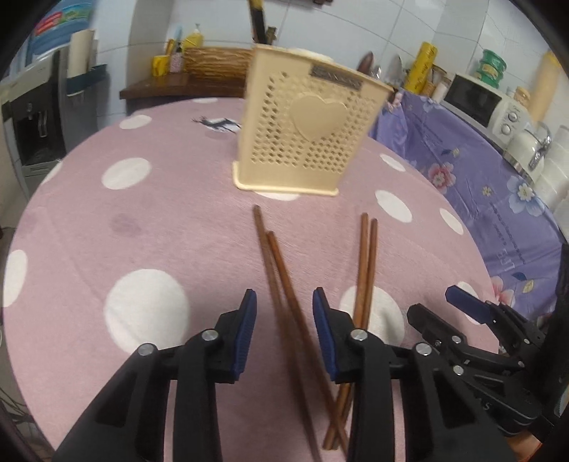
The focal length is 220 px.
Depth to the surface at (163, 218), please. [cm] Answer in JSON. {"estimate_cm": 18.3}
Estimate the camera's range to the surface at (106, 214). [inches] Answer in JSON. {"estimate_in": 6.5}
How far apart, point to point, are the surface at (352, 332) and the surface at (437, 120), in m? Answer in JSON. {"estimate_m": 1.051}
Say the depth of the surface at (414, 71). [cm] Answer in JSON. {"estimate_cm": 75.4}
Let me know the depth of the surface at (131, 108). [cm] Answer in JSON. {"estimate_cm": 58.7}
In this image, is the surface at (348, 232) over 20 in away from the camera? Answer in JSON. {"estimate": false}
